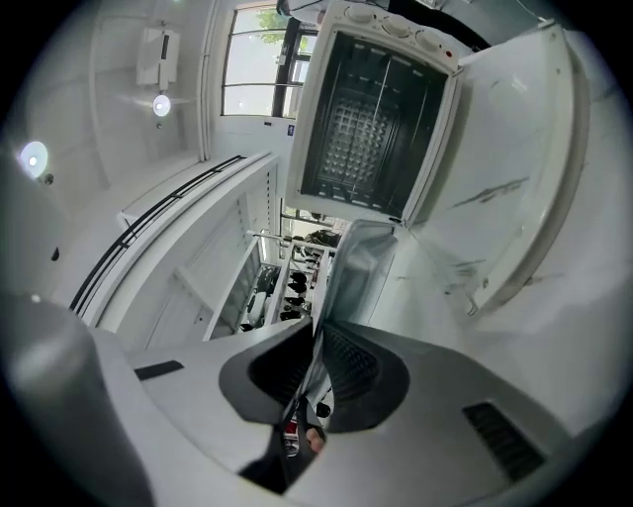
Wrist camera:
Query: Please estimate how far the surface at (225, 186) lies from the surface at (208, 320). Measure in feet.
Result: Approx. 8.8 feet
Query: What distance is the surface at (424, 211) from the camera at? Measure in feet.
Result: Approx. 0.9 feet
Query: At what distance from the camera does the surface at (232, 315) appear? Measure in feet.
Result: Approx. 4.6 feet
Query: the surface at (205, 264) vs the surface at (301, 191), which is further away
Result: The surface at (205, 264)
